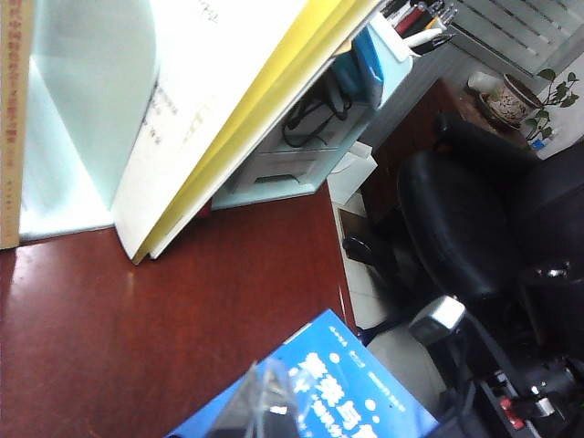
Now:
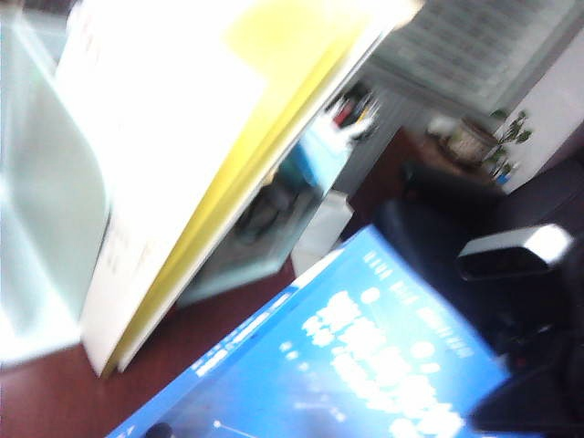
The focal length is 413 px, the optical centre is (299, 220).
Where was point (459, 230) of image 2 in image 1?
[487, 190]
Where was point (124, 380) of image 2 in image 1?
[155, 271]
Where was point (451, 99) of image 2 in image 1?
[498, 52]
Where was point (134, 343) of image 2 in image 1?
[171, 229]
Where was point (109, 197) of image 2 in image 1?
[159, 56]
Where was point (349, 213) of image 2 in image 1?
[374, 165]
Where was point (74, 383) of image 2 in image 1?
[105, 264]
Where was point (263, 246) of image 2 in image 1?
[304, 159]
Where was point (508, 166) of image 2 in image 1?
[549, 130]
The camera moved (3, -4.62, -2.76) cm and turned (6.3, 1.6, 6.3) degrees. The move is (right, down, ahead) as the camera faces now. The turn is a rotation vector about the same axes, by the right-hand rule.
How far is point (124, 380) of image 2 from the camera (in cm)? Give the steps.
In image 1: (155, 271)
Lens distortion: small
Without the rotation = (155, 271) rotated by (-6.3, -1.6, -6.3) degrees = (148, 335)
Shift in y = 335 - 380 = -45 px
Pixels from centre = 335 - 220 = 115 px
Depth = (focal length · move down - pixels from centre · move ahead) / shift = (413 · (-4.62) - 115 · (-2.76)) / (-45) = (-1908.06 - (-317.4)) / (-45) = -1590.66 / (-45) = 35.3 cm
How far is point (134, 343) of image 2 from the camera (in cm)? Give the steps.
In image 1: (171, 229)
Lens distortion: small
Without the rotation = (171, 229) rotated by (-6.3, -1.6, -6.3) degrees = (161, 290)
Shift in y = 290 - 343 = -53 px
Pixels from centre = 290 - 220 = 70 px
Depth = (focal length · move down - pixels from centre · move ahead) / shift = (413 · (-4.62) - 70 · (-2.76)) / (-53) = (-1908.06 - (-193.2)) / (-53) = -1714.86 / (-53) = 32.4 cm
